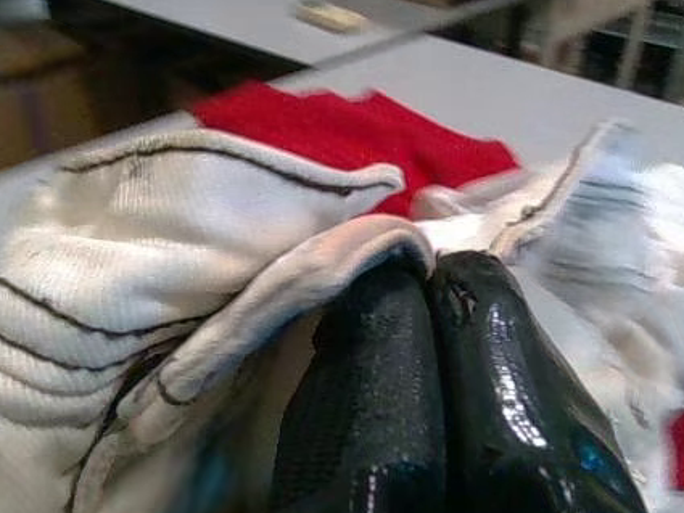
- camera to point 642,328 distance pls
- 33.2 cm
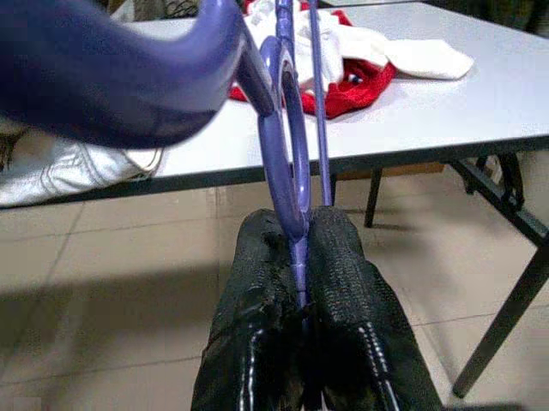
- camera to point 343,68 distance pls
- 39.2 cm
